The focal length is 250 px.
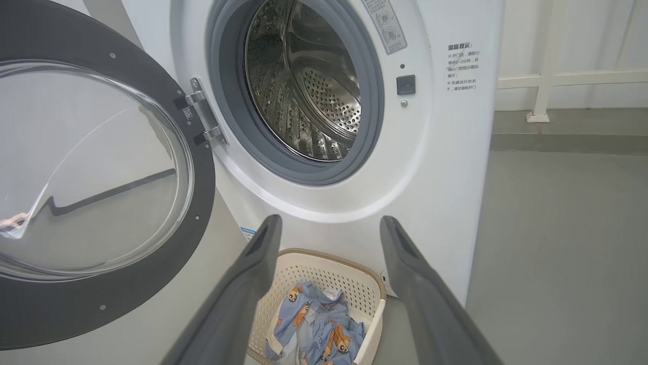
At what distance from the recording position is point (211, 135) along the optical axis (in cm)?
53.1

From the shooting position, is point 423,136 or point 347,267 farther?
point 347,267

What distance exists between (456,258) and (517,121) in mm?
906

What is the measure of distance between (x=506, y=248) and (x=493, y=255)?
1.84 inches

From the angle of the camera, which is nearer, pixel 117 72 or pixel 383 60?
pixel 383 60

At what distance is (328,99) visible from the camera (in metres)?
0.741

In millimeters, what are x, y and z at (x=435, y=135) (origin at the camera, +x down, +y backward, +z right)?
(-83, -308, 139)

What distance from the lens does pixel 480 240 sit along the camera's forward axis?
651 mm

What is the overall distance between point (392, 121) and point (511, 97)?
3.240 feet

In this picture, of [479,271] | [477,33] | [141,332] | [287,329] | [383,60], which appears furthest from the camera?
[141,332]

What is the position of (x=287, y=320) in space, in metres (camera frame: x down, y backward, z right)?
(0.246, -0.518, -0.074)

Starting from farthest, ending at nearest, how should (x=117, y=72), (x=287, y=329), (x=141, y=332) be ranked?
(x=141, y=332)
(x=287, y=329)
(x=117, y=72)

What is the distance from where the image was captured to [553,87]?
964 millimetres

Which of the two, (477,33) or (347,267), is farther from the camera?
(347,267)

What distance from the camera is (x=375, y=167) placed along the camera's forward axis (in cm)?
40.3

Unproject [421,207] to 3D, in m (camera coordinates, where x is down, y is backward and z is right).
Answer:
(0.008, -0.380, 0.151)

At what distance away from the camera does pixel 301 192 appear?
0.527 meters

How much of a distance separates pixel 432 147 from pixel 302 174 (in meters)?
0.254

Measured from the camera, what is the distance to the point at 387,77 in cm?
31.5

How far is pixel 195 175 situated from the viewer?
0.513m

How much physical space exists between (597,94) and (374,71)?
1195 millimetres

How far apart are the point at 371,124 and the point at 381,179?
9.3cm

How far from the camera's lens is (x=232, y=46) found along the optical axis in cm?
44.0
